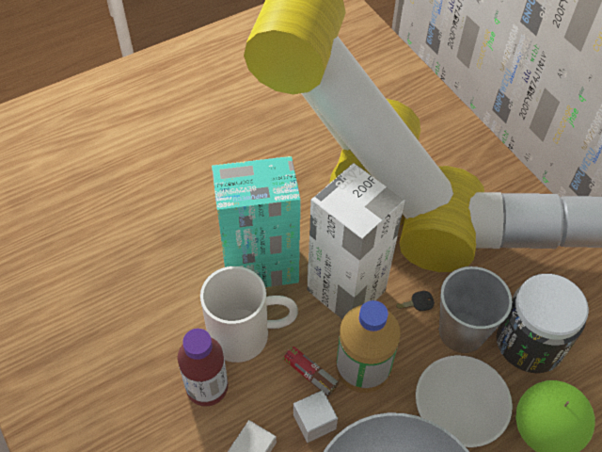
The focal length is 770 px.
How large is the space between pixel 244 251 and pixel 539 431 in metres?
0.386

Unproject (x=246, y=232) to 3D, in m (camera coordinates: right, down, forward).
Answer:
(-0.062, 0.007, 0.878)

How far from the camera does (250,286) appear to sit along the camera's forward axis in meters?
0.911

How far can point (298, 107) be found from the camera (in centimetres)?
116.7

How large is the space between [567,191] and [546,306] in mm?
519

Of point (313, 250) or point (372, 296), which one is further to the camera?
point (372, 296)

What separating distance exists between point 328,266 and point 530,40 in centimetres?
59.6

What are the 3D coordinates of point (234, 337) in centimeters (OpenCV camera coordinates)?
(-7.6, 12.7, 87.4)

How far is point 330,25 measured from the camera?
84.0cm

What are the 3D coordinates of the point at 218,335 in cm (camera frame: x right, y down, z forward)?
(-9.4, 12.6, 88.0)

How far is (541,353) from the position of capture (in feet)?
2.877

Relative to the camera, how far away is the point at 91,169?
1.095 metres

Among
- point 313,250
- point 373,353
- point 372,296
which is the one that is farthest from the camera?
point 372,296

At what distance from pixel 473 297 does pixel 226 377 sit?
1.037ft

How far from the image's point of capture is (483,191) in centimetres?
96.6

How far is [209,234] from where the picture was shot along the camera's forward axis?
1035mm

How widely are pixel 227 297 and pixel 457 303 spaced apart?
286 millimetres

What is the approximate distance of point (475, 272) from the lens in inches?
35.75

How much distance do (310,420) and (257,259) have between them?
0.664ft

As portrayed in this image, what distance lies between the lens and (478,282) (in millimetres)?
920

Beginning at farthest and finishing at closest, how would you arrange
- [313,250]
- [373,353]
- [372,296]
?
[372,296] → [313,250] → [373,353]

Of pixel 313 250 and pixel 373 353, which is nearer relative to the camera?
pixel 373 353
